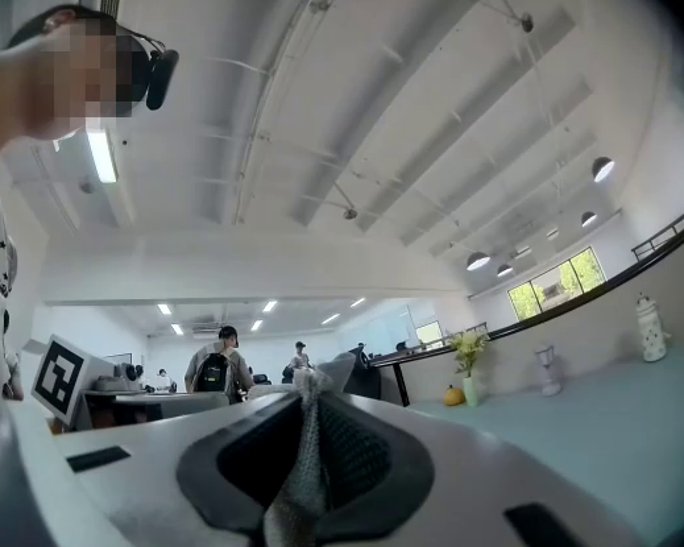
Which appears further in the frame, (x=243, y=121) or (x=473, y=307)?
(x=473, y=307)

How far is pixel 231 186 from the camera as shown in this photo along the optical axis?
2172 mm

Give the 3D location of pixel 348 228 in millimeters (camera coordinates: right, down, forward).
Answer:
(146, -939, 4136)

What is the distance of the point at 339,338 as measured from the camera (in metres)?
5.306

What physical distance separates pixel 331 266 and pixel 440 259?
423.0cm

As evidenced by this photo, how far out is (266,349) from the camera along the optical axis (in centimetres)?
477.5

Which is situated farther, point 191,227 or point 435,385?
point 191,227

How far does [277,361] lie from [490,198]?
6696mm

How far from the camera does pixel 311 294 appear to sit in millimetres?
3028

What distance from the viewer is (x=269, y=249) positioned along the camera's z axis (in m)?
2.939

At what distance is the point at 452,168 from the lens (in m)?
3.414

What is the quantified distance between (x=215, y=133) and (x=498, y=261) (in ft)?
24.439

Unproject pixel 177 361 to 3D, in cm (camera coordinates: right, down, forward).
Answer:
(-432.4, 230.6, 386.1)

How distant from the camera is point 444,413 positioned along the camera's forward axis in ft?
2.265

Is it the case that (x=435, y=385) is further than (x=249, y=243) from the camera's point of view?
No

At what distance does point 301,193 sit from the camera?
3008mm

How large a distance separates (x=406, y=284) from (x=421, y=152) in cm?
271.2
